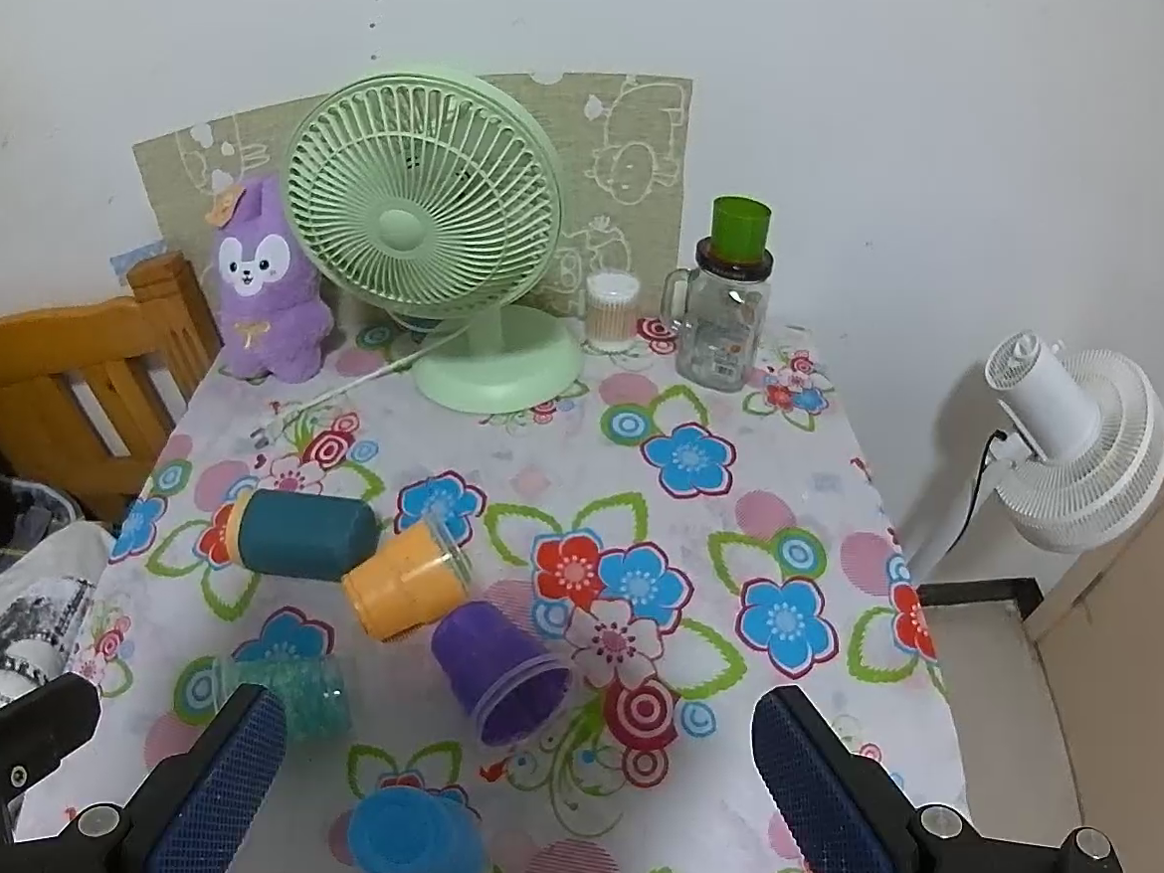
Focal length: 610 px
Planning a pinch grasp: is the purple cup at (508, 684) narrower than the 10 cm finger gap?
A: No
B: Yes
B
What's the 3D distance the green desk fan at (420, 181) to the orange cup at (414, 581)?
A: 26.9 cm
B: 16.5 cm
A
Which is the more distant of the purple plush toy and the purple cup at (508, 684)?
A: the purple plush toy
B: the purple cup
A
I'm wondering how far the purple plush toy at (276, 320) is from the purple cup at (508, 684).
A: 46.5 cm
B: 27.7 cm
A
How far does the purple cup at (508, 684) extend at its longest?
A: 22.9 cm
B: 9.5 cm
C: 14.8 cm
B
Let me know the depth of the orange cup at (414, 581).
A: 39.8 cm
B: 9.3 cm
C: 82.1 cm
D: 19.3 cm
A
